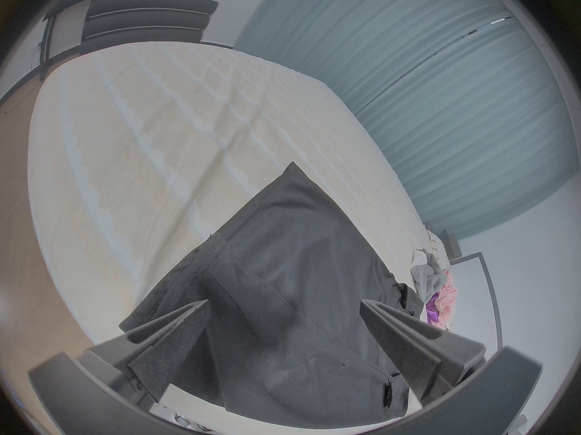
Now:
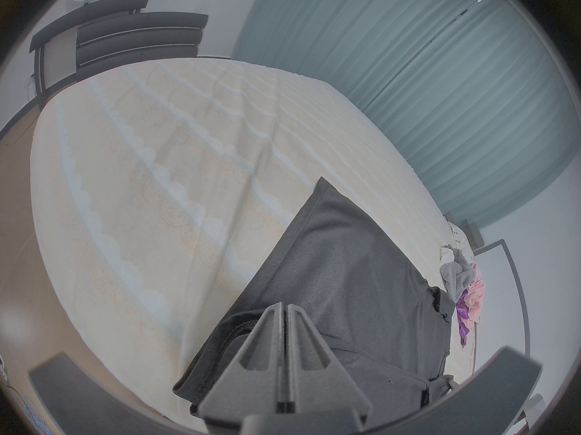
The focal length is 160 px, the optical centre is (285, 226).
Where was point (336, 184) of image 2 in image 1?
[307, 171]
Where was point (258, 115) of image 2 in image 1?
[243, 101]
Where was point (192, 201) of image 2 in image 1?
[167, 165]
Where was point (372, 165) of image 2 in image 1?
[352, 162]
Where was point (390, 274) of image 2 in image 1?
[353, 260]
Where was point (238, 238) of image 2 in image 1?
[203, 200]
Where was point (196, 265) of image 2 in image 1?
[161, 217]
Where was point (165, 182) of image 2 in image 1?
[147, 147]
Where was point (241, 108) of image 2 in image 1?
[228, 93]
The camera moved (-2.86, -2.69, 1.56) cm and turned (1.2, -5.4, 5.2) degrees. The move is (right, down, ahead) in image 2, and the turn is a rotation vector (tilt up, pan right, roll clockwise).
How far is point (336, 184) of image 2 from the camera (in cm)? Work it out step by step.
In image 1: (307, 171)
Lens distortion: small
Without the rotation = (307, 171) rotated by (-1.2, 5.4, -5.2) degrees = (317, 171)
Shift in x = 317 - 336 = -19 px
Pixels from centre = 317 - 285 = 32 px
Depth = (focal length * move right - pixels from centre * move ahead) / shift = (160 * (-2.86) - 32 * 1.56) / (-19) = (-457.6 - 49.92) / (-19) = -507.52 / (-19) = 26.7 cm
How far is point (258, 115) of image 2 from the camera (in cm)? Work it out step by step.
In image 1: (243, 101)
Lens distortion: too large to triangulate
Estimated depth ≈ 24.7 cm
